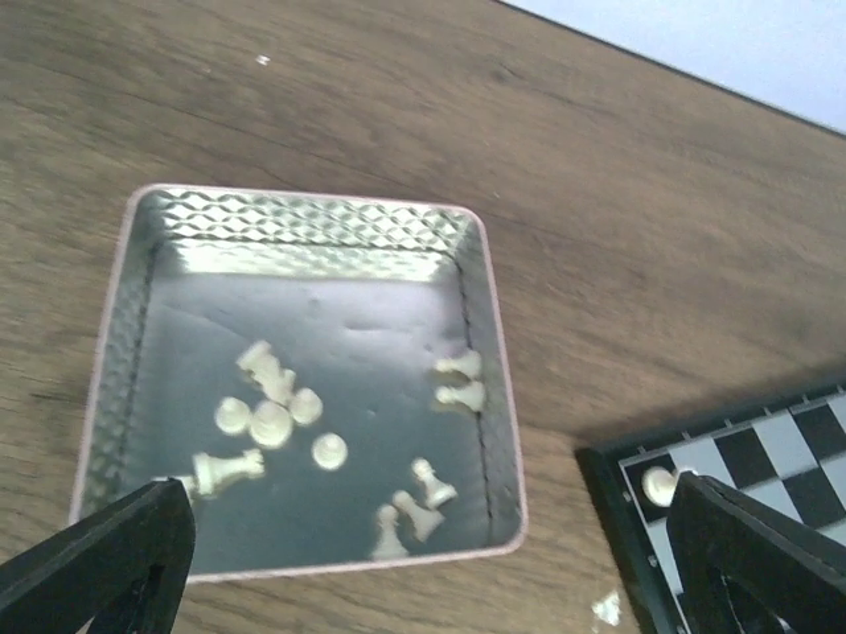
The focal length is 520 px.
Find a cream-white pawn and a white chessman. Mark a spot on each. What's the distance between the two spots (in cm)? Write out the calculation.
Cream-white pawn: at (216, 472), depth ≈ 22.6 cm
White chessman: at (427, 521), depth ≈ 23.9 cm
Offset in the image plane ≈ 9.6 cm
Depth offset = 23.9 - 22.6 = 1.3 cm
Straight-line distance = sqrt(offset in the image plane^2 + depth offset^2) = sqrt(9.6^2 + 1.3^2) = 9.7 cm
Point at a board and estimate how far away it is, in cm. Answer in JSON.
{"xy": [776, 449], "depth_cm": 29.9}
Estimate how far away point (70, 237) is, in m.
0.27
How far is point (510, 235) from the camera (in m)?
0.34
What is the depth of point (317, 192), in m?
0.32
